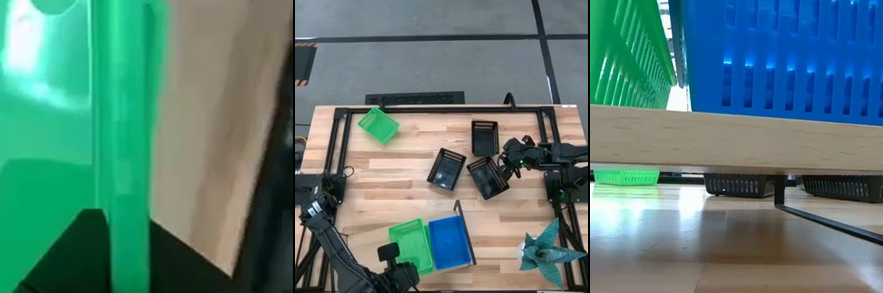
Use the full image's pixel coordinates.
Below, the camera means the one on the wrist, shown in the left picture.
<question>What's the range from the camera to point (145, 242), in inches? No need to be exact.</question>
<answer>3 inches</answer>
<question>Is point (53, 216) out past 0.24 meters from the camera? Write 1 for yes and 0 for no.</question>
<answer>0</answer>
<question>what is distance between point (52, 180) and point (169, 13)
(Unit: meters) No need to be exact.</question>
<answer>0.13 meters</answer>
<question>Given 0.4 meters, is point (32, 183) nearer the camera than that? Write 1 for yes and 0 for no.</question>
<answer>1</answer>
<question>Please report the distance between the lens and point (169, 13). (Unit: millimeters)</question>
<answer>284 millimeters</answer>
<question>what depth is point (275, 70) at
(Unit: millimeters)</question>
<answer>286 millimeters</answer>
